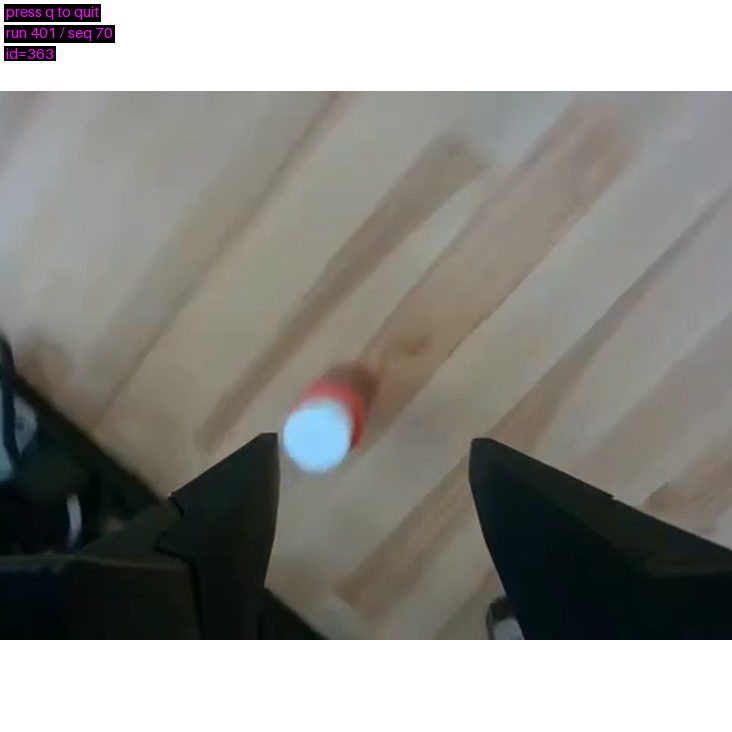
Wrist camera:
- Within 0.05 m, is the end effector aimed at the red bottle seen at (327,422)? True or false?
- True
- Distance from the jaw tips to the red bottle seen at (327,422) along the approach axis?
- 0.079 m
